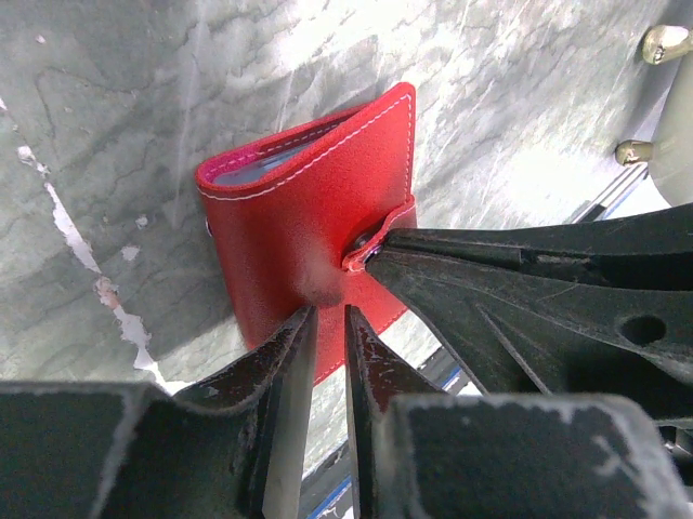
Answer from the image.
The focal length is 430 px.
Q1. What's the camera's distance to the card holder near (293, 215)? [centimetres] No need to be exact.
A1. The depth is 12 cm.

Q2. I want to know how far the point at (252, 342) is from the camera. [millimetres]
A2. About 142 mm.

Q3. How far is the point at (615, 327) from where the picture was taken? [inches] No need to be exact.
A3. 4 in, roughly.

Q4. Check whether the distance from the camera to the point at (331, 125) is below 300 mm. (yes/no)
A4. yes

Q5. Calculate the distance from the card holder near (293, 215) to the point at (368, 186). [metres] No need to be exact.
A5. About 0.03 m apart.

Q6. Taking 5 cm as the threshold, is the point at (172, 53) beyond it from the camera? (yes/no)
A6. yes

